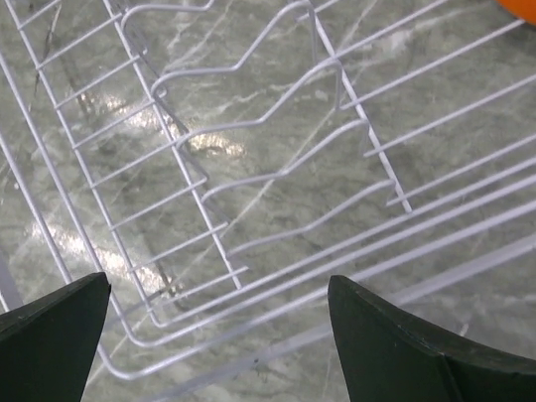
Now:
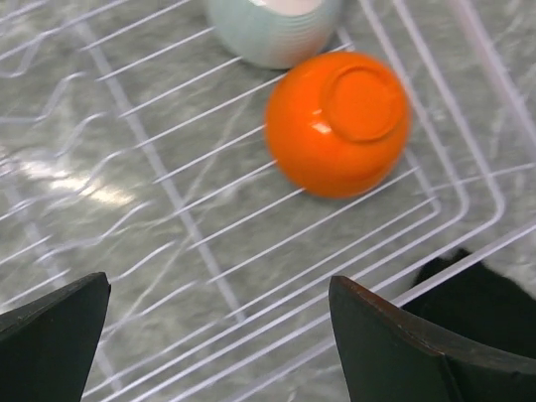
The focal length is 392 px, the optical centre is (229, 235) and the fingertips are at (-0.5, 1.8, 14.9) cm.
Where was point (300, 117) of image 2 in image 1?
out of view
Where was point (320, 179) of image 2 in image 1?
out of view
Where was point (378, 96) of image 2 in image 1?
out of view
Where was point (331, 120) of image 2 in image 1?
out of view
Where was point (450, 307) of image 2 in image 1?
out of view
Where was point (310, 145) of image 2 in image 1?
out of view
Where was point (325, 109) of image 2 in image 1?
out of view
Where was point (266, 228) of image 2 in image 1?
[449, 94]
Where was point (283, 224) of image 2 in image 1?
[475, 88]
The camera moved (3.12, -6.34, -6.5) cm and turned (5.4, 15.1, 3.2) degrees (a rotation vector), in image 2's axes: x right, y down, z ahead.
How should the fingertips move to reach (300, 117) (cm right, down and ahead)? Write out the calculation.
In image 1: out of view, so can't triangulate
Depth by eye ≈ 27.8 cm
Right of the camera = (x − centre x) × depth / focal length = (300 − 229) × 27.8 / 392 = 5.0 cm
Down from the camera = (y − centre y) × depth / focal length = (117 − 235) × 27.8 / 392 = -8.4 cm
Offset = (right, down, depth) − fingertips = (5.0, -8.4, 27.8) − (-0.5, 1.8, 14.9) = (5.5, -10.2, 12.9) cm
Between the fingers? no
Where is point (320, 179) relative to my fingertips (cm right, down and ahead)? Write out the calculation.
In image 1: out of view, so can't triangulate
Depth by eye ≈ 29.6 cm
Right of the camera = (x − centre x) × depth / focal length = (320 − 229) × 29.6 / 392 = 6.9 cm
Down from the camera = (y − centre y) × depth / focal length = (179 − 235) × 29.6 / 392 = -4.2 cm
Offset = (right, down, depth) − fingertips = (6.9, -4.2, 29.6) − (-0.5, 1.8, 14.9) = (7.4, -6.0, 14.7) cm
Between the fingers? no
